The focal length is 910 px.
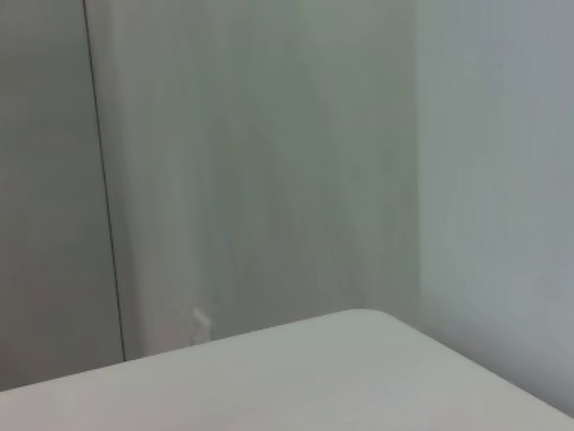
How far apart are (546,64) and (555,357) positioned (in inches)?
8.41

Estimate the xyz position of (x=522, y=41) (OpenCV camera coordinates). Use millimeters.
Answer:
(165, -122, 630)

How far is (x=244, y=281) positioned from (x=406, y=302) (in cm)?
35.6

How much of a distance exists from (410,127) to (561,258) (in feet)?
0.641

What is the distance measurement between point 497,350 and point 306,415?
173 millimetres

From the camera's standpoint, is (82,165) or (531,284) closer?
(531,284)

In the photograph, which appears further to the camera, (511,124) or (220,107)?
(220,107)

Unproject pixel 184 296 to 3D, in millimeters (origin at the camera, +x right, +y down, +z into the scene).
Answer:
(-151, 119, 1366)

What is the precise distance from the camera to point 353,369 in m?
0.722

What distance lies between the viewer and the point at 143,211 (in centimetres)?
145.3

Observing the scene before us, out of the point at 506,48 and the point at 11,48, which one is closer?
the point at 506,48

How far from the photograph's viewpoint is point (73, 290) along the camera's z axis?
167.4 cm

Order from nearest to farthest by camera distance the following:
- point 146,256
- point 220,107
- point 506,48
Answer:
1. point 506,48
2. point 220,107
3. point 146,256

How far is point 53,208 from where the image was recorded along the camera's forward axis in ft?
5.304

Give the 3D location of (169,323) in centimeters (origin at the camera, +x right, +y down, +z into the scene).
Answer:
(-18.4, 16.9, 145.6)

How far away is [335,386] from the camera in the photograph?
0.692 m

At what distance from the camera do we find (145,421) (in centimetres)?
65.4

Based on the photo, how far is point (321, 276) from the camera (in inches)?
38.20

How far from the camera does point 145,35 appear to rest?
4.260ft

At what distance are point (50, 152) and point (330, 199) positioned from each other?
80.3 centimetres

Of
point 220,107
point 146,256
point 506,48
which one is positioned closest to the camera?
point 506,48

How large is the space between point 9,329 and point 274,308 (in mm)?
764

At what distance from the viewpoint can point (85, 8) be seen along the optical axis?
153.0 cm
